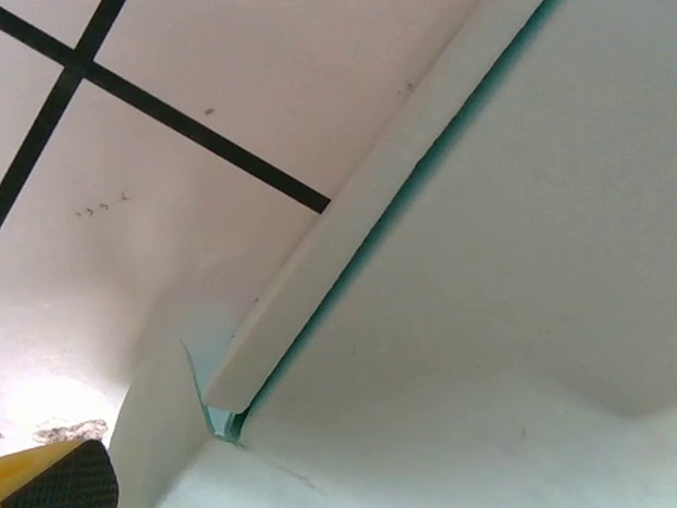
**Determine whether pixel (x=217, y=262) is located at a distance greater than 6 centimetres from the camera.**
yes

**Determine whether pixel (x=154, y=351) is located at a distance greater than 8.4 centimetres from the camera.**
yes

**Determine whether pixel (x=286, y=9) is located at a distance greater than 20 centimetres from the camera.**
no

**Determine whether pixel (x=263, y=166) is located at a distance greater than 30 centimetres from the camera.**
no

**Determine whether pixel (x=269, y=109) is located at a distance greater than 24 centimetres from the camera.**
no

